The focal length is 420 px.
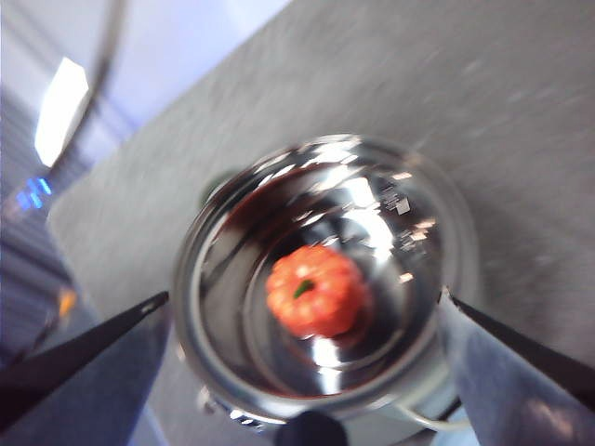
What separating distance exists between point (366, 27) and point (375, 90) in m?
0.158

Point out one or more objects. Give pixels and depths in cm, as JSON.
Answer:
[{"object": "pumpkin", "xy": [314, 289], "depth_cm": 33.3}]

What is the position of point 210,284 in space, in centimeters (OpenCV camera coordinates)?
(-8.1, 5.4, 35.8)

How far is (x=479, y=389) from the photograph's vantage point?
0.339 ft

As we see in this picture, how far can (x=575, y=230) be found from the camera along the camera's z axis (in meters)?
0.391

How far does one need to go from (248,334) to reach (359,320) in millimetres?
101

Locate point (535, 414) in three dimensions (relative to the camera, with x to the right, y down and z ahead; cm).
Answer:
(4.6, 3.8, 8.4)

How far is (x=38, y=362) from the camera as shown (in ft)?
0.279

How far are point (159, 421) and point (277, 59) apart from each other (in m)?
0.572

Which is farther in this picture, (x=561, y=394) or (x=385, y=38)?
(x=385, y=38)

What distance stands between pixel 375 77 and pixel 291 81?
0.462 ft

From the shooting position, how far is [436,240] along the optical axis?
1.034ft

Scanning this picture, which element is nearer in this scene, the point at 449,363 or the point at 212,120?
the point at 449,363

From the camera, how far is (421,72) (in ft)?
1.879

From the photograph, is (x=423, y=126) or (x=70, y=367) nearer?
(x=70, y=367)

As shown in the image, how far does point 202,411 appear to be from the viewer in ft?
1.394

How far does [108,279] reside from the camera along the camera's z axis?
1.876 ft

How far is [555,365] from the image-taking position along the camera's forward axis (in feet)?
0.288
